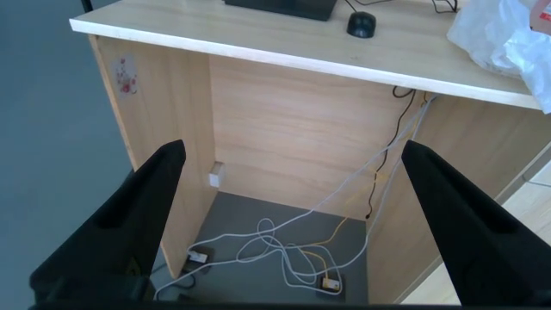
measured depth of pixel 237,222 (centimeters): 119.0
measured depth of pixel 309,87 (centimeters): 86.8
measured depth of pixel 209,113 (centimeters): 96.6
